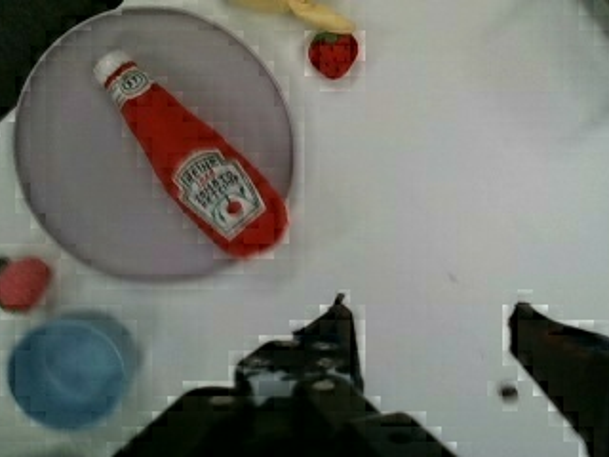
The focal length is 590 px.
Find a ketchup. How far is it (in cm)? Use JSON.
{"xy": [223, 195], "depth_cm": 45.6}
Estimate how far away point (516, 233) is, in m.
0.54
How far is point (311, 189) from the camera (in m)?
0.54
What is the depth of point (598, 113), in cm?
54.8
